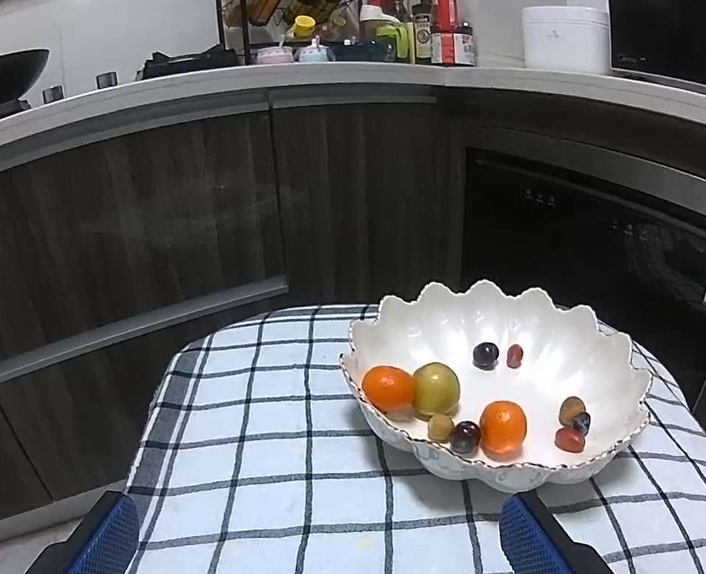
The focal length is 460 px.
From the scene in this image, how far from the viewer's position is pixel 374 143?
0.85m

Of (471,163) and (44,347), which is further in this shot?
(471,163)

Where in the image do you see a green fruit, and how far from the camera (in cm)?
(436, 388), 38.6 cm

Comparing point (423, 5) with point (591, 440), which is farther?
point (423, 5)

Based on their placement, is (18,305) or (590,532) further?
(18,305)

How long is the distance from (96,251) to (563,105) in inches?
31.68

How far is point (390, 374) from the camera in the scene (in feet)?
1.25

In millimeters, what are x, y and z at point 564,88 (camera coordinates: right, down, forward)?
(340, -332, 632)

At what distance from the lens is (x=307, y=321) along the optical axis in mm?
581

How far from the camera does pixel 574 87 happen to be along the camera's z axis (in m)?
0.61

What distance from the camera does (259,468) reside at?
34.9 centimetres

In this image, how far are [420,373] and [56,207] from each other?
588 millimetres

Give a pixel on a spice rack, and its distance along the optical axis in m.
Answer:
[288,4], 1.059 m

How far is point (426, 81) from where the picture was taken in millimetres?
837

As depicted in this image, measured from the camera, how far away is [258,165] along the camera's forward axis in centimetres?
75.3

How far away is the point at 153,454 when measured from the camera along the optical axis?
35.3 centimetres

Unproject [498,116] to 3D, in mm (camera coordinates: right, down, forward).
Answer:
(282, -338, 814)

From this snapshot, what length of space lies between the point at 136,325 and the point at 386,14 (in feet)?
3.24

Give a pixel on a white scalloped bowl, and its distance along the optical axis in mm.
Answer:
(584, 338), 442 mm

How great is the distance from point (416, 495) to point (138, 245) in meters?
0.59
